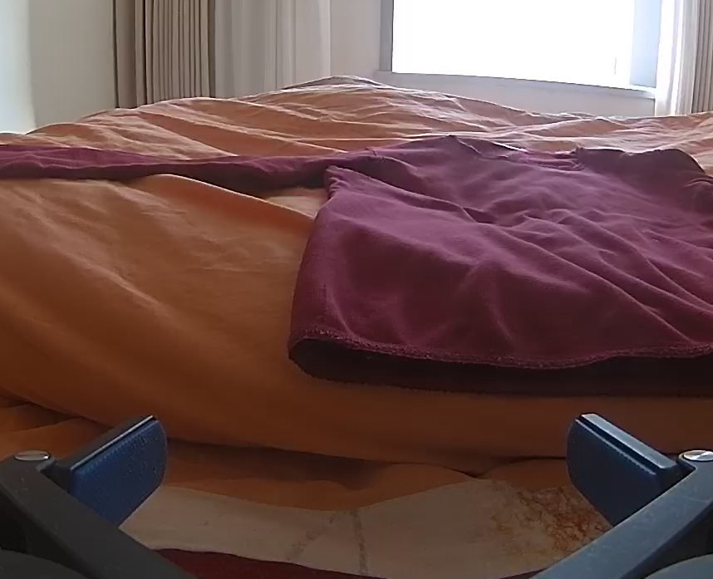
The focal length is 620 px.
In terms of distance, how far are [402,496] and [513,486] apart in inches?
2.25

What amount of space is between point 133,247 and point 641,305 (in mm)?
311

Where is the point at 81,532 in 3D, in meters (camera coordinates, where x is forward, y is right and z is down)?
(0.073, -0.036, 0.033)

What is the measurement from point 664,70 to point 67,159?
3.08 metres

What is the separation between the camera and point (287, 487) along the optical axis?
0.32m

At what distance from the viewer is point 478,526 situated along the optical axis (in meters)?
0.28

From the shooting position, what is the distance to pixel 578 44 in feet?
10.83

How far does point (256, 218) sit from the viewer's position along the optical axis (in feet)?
1.39

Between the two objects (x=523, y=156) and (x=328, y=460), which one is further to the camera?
(x=523, y=156)

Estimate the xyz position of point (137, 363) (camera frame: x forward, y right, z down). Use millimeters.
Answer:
(329, -121, 41)

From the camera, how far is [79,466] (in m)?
0.10

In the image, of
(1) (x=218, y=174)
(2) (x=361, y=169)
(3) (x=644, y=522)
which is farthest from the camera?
(2) (x=361, y=169)

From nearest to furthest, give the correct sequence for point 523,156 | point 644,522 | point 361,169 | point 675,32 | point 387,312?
point 644,522 < point 387,312 < point 361,169 < point 523,156 < point 675,32

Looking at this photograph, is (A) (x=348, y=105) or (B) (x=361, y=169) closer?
(B) (x=361, y=169)

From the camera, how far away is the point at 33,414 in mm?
361

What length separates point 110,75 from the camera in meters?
2.92

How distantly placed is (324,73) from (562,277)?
9.145 ft

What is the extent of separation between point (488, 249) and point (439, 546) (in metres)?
0.19

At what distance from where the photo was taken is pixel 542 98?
2.95 metres

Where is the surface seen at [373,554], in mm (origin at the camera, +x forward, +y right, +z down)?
(275, 8, 125)

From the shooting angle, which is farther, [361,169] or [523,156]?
[523,156]

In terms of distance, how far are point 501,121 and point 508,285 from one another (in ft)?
2.43

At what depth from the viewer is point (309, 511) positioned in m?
0.30
